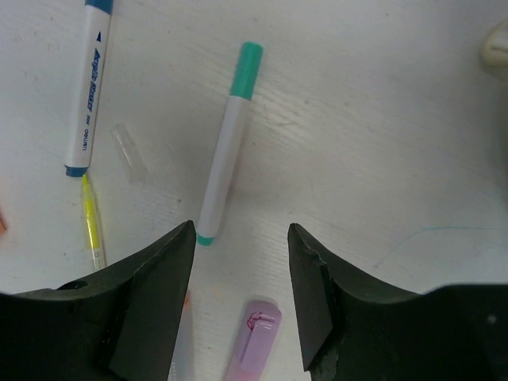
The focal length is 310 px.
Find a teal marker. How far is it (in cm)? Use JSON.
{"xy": [249, 61], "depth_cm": 17.5}
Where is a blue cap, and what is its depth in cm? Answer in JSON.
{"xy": [71, 171], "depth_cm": 17.8}
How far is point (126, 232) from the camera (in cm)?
19.8
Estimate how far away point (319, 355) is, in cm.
8.2
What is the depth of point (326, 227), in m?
0.208
